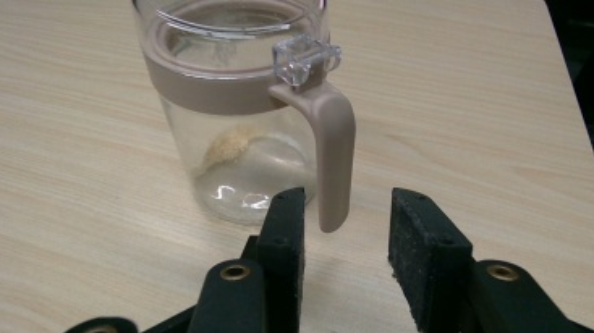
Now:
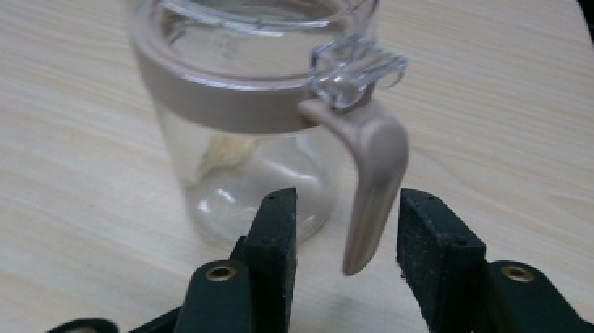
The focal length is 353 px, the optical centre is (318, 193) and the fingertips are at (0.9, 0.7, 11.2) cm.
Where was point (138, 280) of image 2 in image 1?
[158, 252]
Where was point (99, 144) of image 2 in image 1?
[119, 150]
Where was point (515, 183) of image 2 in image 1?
[479, 159]
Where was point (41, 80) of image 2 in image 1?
[68, 102]
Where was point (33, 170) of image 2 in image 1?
[66, 173]
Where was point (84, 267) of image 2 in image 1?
[114, 244]
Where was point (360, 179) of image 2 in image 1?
[316, 143]
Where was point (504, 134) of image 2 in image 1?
[470, 119]
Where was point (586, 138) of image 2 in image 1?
[547, 117]
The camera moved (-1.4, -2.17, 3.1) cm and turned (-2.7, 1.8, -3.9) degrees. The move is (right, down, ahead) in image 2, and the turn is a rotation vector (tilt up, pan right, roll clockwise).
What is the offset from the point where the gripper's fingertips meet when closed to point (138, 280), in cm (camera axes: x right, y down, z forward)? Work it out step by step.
In image 1: (158, 252)
Lens distortion: small
With the camera's turn undone = (158, 252) rotated by (2.7, -1.8, 3.9) degrees = (142, 224)
Disparity in y = 224 - 280 = -56 px
Pixels from centre = 224 - 193 = 31 px
Depth = (focal length * move down - pixels from centre * move ahead) / disparity = (353 * (-2.17) - 31 * 3.1) / (-56) = (-766.01 - 96.1) / (-56) = -862.11 / (-56) = 15.4 cm
Right of the camera = (x - centre x) * depth / focal length = (138 - 318) * 15.4 / 353 = -7.9 cm
Down from the camera = (y - centre y) * depth / focal length = (280 - 193) * 15.4 / 353 = 3.8 cm
Offset = (right, down, depth) - fingertips = (-7.9, 3.8, 15.4) - (0.9, 0.7, 11.2) = (-8.8, 3.1, 4.2) cm
Is that point where the fingertips would close? no
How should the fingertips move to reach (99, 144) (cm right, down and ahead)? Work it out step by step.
In image 1: (119, 150)
Lens distortion: small
With the camera's turn undone = (119, 150) rotated by (2.7, -1.8, 3.9) degrees = (107, 118)
Disparity in y = 118 - 144 = -26 px
Pixels from centre = 118 - 193 = -75 px
Depth = (focal length * move down - pixels from centre * move ahead) / disparity = (353 * (-2.17) - (-75) * 3.1) / (-26) = (-766.01 - (-232.5)) / (-26) = -533.51 / (-26) = 20.5 cm
Right of the camera = (x - centre x) * depth / focal length = (99 - 318) * 20.5 / 353 = -12.7 cm
Down from the camera = (y - centre y) * depth / focal length = (144 - 193) * 20.5 / 353 = -2.8 cm
Offset = (right, down, depth) - fingertips = (-12.7, -2.8, 20.5) - (0.9, 0.7, 11.2) = (-13.6, -3.5, 9.3) cm
Is that point where the fingertips would close? no
